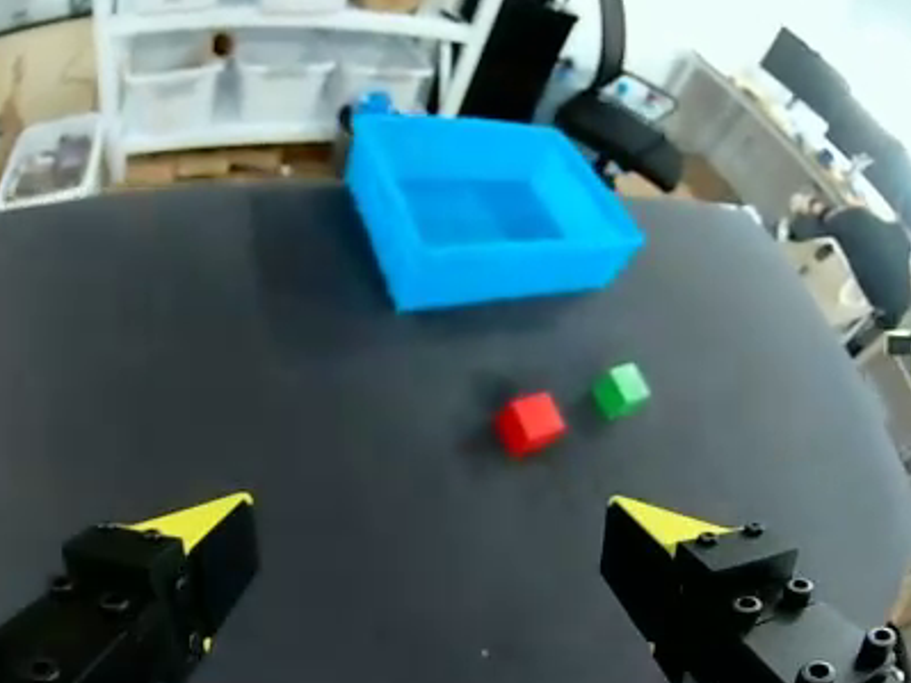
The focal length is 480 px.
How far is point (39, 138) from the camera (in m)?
1.071
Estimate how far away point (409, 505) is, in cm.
27.5
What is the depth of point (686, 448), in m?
0.368
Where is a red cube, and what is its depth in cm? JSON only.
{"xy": [528, 423], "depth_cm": 30.4}
